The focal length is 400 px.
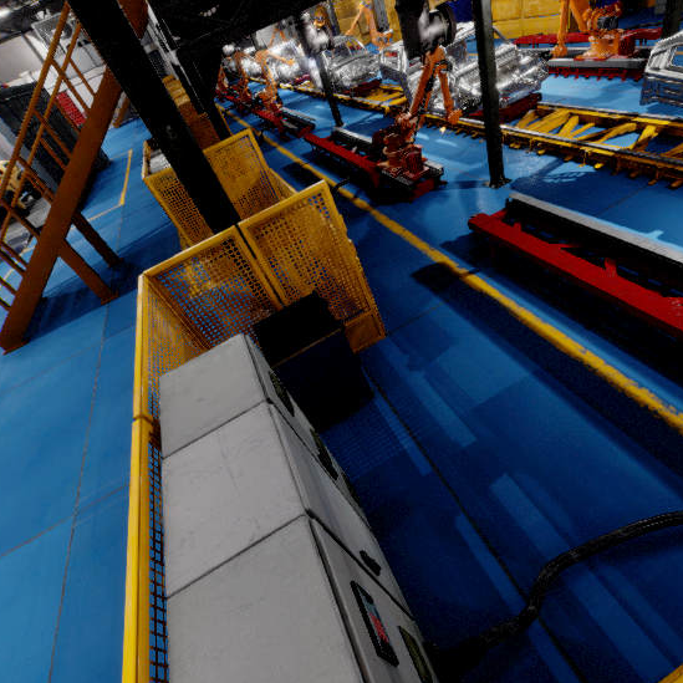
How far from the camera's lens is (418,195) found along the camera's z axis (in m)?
7.86

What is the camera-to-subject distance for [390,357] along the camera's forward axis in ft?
16.8

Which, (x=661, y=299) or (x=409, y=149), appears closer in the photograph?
(x=661, y=299)

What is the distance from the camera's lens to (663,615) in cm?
259

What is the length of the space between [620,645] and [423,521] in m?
1.53

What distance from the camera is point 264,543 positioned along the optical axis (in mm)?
1575

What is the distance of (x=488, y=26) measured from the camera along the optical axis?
5.64 meters

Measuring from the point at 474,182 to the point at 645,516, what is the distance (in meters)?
6.42

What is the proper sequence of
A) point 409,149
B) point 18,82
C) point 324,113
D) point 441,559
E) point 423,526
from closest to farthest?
point 441,559
point 423,526
point 409,149
point 324,113
point 18,82

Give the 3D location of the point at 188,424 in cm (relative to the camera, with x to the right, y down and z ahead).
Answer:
(-82, 45, 221)

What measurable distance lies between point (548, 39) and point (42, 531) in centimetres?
1530

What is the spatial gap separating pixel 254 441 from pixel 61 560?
14.3 ft

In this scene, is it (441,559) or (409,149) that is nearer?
(441,559)

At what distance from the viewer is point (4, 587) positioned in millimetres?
4707

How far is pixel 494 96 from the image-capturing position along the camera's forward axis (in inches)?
246

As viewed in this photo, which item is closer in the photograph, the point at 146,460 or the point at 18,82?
the point at 146,460

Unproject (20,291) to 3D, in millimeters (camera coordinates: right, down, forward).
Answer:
(-6788, -1065, 8774)

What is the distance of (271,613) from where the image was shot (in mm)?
1385

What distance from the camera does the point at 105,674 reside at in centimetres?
364

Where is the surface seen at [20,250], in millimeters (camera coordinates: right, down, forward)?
(-12147, -3466, 15681)

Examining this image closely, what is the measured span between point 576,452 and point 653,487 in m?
0.59

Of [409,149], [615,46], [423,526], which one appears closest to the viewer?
[423,526]

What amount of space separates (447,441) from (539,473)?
0.88 meters
